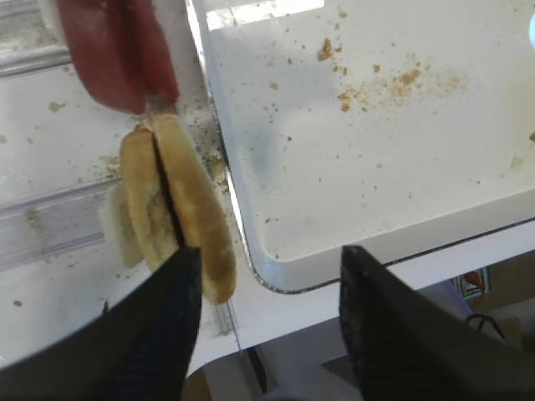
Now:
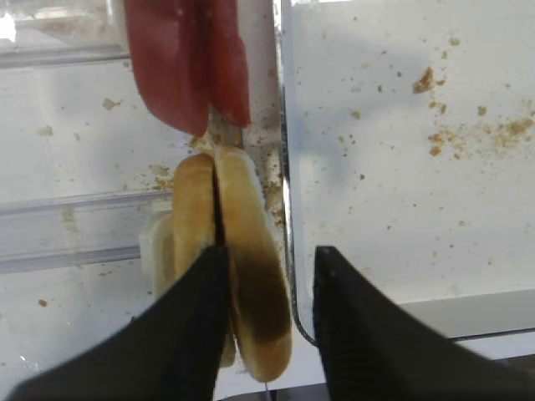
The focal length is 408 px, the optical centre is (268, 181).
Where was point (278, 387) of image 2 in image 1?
[252, 343]
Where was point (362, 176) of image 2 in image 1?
[289, 138]
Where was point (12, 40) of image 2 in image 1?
out of view
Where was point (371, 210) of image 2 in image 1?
[303, 167]
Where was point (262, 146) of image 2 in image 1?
[198, 125]
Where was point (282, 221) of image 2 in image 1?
[227, 189]
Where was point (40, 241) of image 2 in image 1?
[7, 242]
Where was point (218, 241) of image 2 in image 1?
[166, 187]
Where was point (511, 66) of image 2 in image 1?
[392, 28]
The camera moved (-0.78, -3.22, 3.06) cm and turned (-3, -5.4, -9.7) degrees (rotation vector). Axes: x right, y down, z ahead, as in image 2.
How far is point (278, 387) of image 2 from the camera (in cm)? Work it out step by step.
In image 1: (252, 343)
Lens distortion: small
With the camera's turn undone = (252, 343) rotated by (3, 5.4, 9.7) degrees = (266, 317)
Shift in y = 317 − 387 = -70 px
Pixels from centre = 317 − 181 = 136 px
Depth = (focal length × move down − pixels from centre × move ahead) ÷ shift = (408 × (-3.22) − 136 × 3.06) ÷ (-70) = (-1313.76 − 416.16) ÷ (-70) = -1729.92 ÷ (-70) = 24.7 cm
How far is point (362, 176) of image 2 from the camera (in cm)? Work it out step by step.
In image 1: (289, 138)
Lens distortion: small
With the camera's turn undone = (289, 138) rotated by (3, 5.4, 9.7) degrees = (337, 123)
Shift in y = 123 − 176 = -53 px
Pixels from centre = 123 − 181 = -58 px
Depth = (focal length × move down − pixels from centre × move ahead) ÷ shift = (408 × (-3.22) − (-58) × 3.06) ÷ (-53) = (-1313.76 − (-177.48)) ÷ (-53) = -1136.28 ÷ (-53) = 21.4 cm
